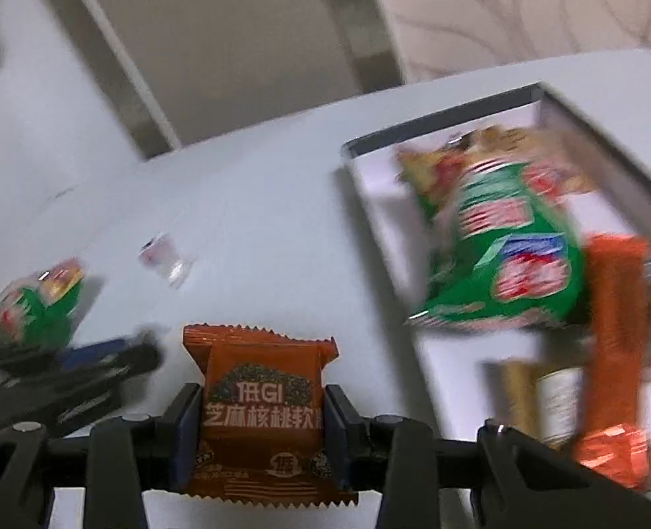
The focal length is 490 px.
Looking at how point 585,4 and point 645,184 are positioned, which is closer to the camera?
point 645,184

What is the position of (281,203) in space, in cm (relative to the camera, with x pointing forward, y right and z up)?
(42.2, -3.7, 5.3)

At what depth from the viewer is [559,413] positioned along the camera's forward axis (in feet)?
0.622

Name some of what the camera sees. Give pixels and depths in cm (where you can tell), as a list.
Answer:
- brown snack packet (261, 396): 13.4 cm
- green chip bag (508, 257): 22.1 cm
- orange bar (614, 343): 18.7 cm
- black tray (363, 178)

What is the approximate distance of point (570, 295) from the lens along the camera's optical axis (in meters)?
0.221

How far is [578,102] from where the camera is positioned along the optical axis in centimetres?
39.5

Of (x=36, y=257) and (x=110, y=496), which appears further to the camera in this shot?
(x=36, y=257)

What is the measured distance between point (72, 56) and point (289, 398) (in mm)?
703

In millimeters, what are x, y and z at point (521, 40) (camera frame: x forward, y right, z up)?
(566, 265, 292)

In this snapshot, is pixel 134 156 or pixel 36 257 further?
pixel 134 156

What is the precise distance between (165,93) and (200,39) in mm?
99

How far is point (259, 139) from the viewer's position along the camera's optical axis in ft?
1.720

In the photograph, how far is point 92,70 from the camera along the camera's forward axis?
22.80 inches

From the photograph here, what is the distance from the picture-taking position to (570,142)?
33.5cm

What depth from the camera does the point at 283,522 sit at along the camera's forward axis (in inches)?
8.78

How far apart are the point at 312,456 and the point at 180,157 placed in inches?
19.73

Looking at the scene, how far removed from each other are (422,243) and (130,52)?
480 millimetres

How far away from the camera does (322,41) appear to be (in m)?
0.552
